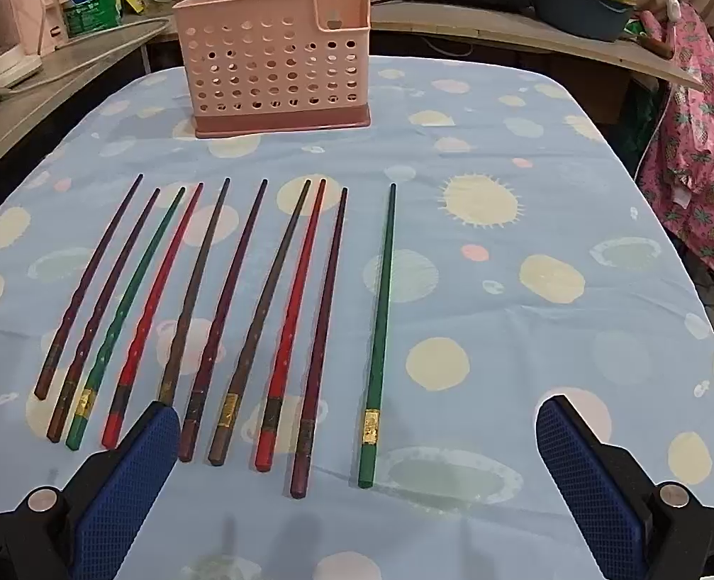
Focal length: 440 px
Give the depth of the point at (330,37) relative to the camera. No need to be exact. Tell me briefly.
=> 36cm.
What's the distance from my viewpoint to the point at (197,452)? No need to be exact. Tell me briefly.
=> 21cm or so.
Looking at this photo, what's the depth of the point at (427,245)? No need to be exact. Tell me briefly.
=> Estimated at 31cm.
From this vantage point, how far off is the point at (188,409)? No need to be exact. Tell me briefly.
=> 22cm.
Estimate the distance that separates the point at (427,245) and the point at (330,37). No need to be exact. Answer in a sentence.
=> It's about 22cm.
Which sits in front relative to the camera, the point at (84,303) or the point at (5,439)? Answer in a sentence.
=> That's the point at (5,439).
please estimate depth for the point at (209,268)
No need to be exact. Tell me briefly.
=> Somewhere near 29cm.
